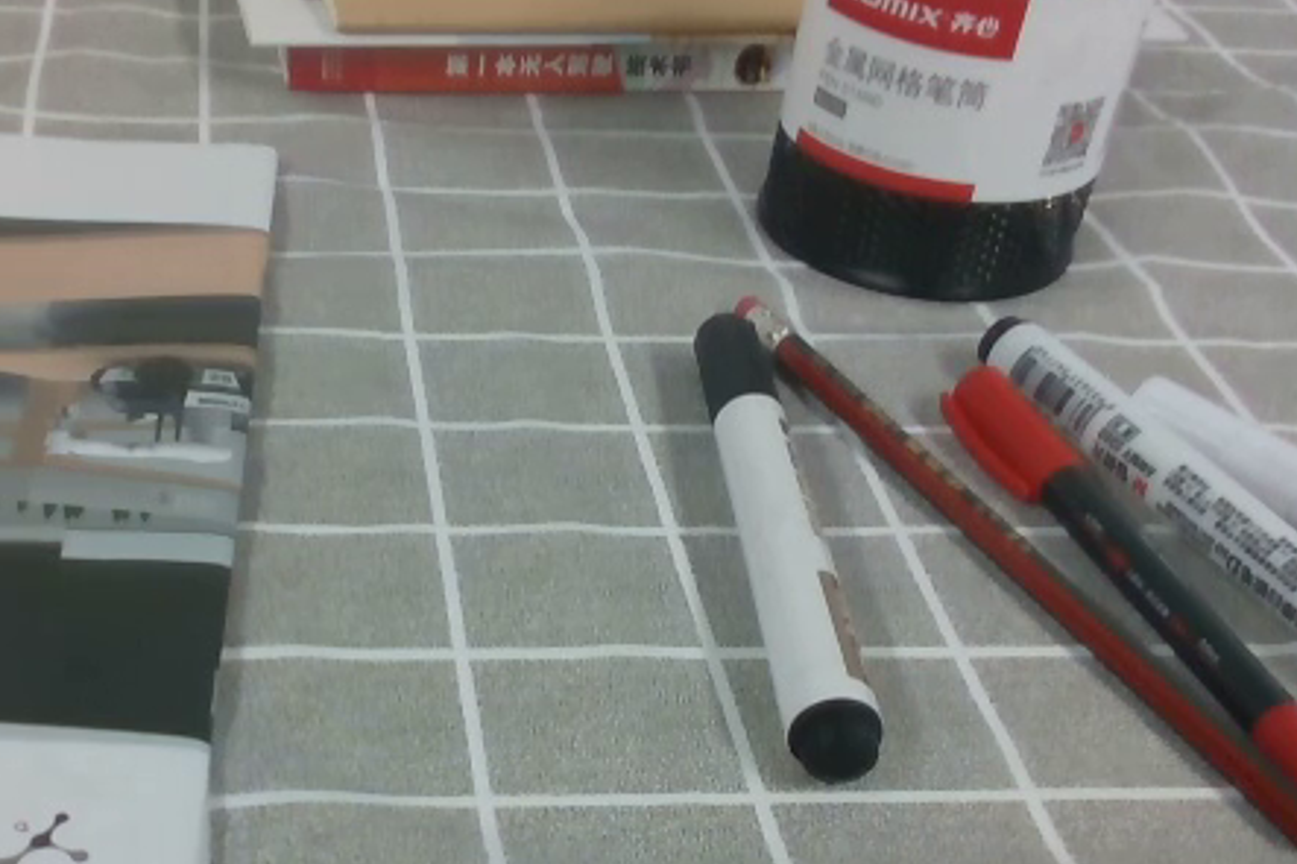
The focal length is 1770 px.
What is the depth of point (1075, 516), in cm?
36.8
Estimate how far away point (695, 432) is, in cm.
39.7
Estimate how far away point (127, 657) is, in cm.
32.2
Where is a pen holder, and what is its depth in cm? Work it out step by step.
Pixel: (958, 80)
Endpoints: (791, 72), (1105, 143)
Apparent size = sqrt((1105 - 791)**2 + (143 - 72)**2) = 322 px
Real size ~ 7.8 cm
Depth = focal length * real size / apparent size = 1770 * 7.8 / 322 = 42.9 cm
